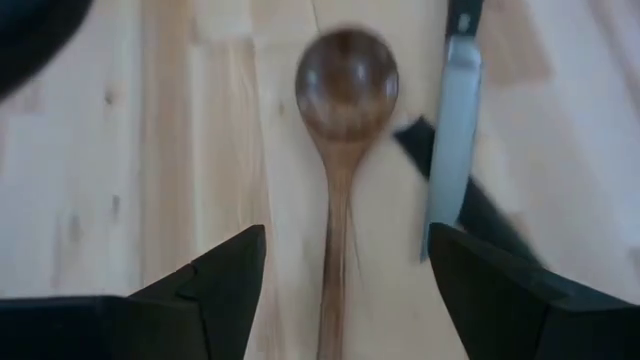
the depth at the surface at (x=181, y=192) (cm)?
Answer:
19.4 cm
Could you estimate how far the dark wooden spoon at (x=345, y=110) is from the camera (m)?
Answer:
0.181 m
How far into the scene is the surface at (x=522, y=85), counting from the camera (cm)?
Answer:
19.3 cm
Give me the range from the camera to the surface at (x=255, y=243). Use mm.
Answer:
90 mm
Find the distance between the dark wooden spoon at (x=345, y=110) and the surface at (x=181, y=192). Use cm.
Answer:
10.8 cm
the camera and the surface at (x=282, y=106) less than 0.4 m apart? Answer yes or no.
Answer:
yes
